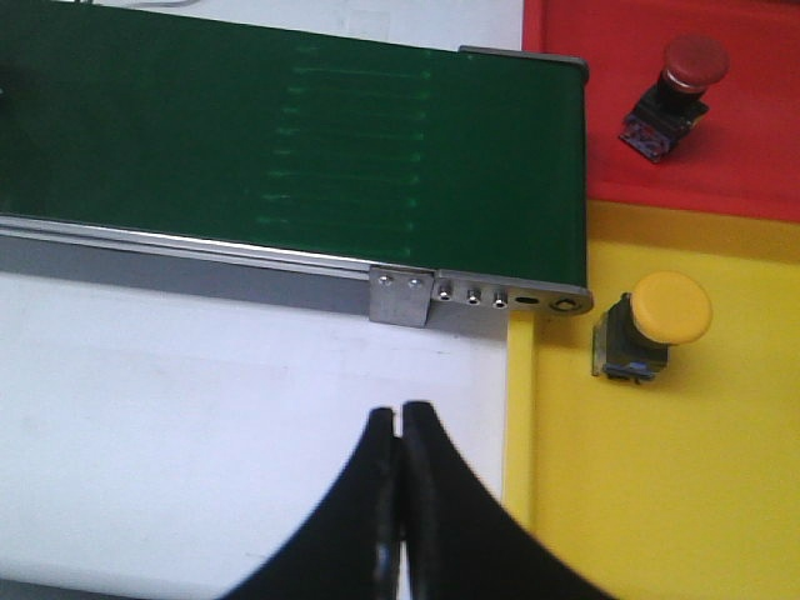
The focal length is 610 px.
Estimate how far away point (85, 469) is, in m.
0.33
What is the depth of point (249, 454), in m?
0.33
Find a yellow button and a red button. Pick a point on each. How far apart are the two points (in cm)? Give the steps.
Yellow button: at (670, 305), depth ≈ 29.8 cm
Red button: at (695, 59), depth ≈ 36.7 cm
Difference in the image plane ≈ 15.0 cm
Depth difference = 36.7 − 29.8 = 6.9 cm
Total distance = √(difference in the image plane² + depth difference²) = √(15.0² + 6.9²) = 16.5 cm
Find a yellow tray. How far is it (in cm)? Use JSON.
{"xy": [659, 484], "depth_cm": 33.3}
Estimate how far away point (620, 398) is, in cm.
35.4
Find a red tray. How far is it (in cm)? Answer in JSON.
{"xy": [738, 165], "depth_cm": 42.9}
